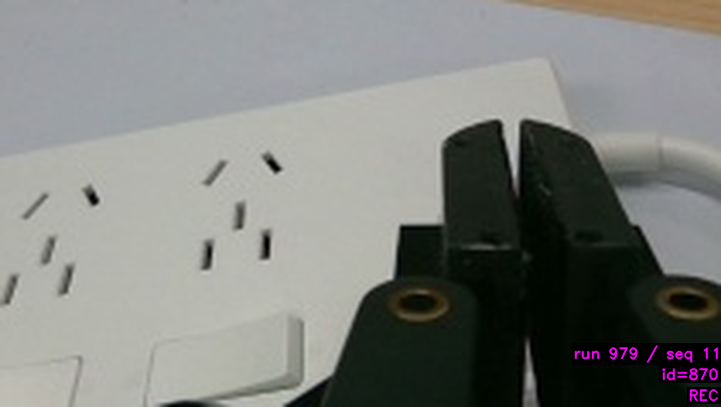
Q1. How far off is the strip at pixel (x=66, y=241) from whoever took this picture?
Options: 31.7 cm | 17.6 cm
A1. 17.6 cm

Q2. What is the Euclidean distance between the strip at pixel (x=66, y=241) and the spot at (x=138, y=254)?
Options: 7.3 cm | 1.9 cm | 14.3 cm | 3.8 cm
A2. 1.9 cm

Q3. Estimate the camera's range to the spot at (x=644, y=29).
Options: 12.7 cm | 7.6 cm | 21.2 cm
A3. 21.2 cm

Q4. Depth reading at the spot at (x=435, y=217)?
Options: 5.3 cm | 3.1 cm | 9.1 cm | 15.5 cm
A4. 15.5 cm

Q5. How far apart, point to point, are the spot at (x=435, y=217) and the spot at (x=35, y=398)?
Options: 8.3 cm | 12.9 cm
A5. 8.3 cm

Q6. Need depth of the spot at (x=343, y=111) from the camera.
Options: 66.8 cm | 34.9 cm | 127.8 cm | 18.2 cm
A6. 18.2 cm

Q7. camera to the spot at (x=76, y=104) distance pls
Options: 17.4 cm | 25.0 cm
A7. 25.0 cm

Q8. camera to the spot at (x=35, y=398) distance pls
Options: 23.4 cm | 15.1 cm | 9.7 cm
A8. 15.1 cm

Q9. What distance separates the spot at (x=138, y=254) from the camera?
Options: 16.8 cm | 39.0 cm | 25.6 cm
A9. 16.8 cm

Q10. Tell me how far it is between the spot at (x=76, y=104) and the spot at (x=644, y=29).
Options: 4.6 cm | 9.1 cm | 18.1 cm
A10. 18.1 cm

